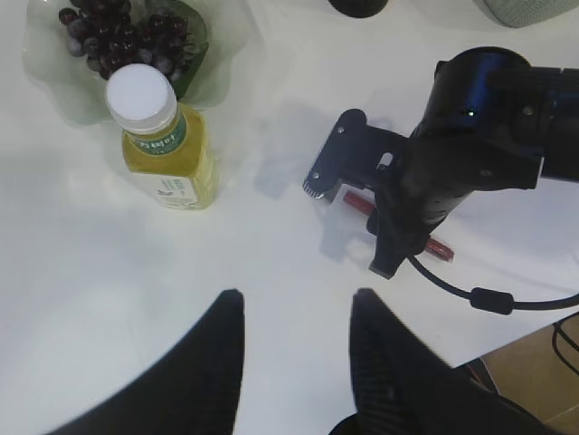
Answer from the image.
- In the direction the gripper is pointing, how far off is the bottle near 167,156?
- 0.22 meters
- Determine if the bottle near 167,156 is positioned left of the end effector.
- yes
